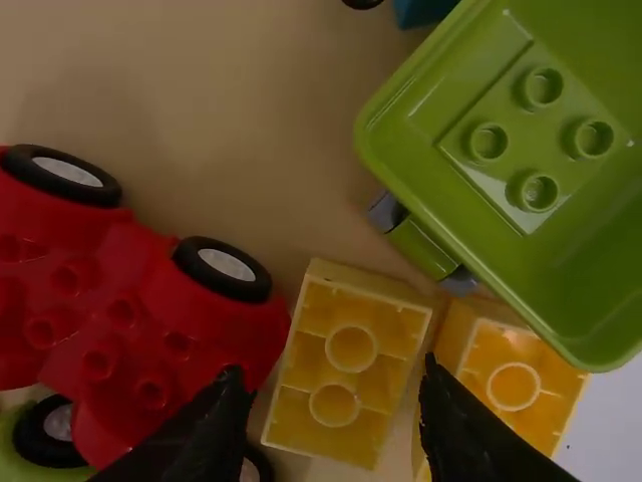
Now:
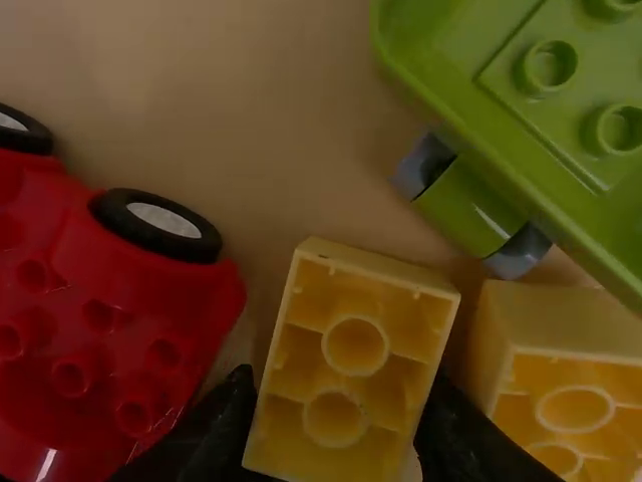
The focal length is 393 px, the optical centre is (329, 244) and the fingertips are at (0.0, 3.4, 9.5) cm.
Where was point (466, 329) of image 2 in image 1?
[436, 330]
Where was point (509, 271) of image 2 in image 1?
[460, 290]
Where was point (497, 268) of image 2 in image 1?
[450, 288]
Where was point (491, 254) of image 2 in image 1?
[443, 278]
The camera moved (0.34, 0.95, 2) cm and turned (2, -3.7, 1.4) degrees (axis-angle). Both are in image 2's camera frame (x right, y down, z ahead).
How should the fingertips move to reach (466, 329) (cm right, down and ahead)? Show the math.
Match in image 1: (436, 330)
Lens distortion: too large to triangulate
Depth ≈ 9.5 cm
Right of the camera = (x − centre x) × depth / focal length = (466 − 329) × 9.5 / 393 = 3.3 cm
Down from the camera = (y − centre y) × depth / focal length = (329 − 244) × 9.5 / 393 = 2.1 cm
From the fingertips = (right, down, depth) − fingertips = (3.3, 2.1, 9.5) − (0.0, 3.4, 9.5) = (3.3, -1.3, 0.0) cm
Is that point where the fingertips would close? maybe
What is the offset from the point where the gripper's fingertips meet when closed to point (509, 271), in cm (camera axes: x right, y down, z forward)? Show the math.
Match in image 1: (460, 290)
Lens distortion: small
Corrected for the turn = (460, 290) rotated by (-2, 3.7, -1.4) degrees = (491, 302)
Parallax in y = 302 − 271 = 31 px
Pixels from centre = 302 − 244 = 58 px
Depth = (focal length × move down − pixels from centre × move ahead) / parallax = (393 × 0.95 − 58 × 2) / 31 = (373.35 − 116) / 31 = 257.35 / 31 = 8.3 cm
Right of the camera = (x − centre x) × depth / focal length = (509 − 329) × 8.3 / 393 = 3.8 cm
Down from the camera = (y − centre y) × depth / focal length = (271 − 244) × 8.3 / 393 = 0.6 cm
From the fingertips = (right, down, depth) − fingertips = (3.8, 0.6, 8.3) − (0.0, 3.4, 9.5) = (3.8, -2.8, -1.2) cm
Is that point where the fingertips would close? no
